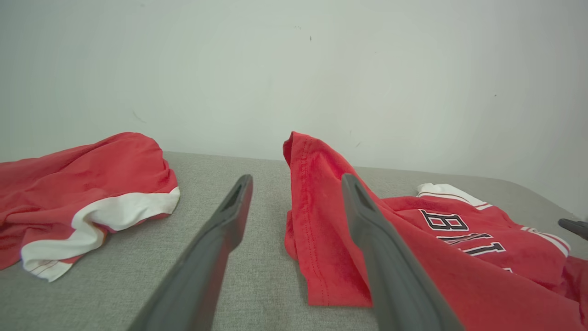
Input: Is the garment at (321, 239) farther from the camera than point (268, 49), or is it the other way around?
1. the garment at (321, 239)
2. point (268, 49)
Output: 2. point (268, 49)
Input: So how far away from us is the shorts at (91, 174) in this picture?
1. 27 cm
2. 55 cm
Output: 1. 27 cm
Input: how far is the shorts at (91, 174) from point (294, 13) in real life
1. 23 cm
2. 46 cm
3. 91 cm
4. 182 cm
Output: 2. 46 cm
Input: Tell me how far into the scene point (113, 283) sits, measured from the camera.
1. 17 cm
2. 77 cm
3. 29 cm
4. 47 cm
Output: 1. 17 cm
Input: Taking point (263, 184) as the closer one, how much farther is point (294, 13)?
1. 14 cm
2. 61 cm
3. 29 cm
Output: 1. 14 cm
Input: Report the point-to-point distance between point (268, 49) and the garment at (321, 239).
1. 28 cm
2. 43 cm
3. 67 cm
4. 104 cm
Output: 2. 43 cm
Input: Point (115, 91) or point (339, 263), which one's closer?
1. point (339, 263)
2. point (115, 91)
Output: 1. point (339, 263)
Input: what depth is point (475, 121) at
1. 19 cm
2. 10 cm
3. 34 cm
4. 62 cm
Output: 4. 62 cm
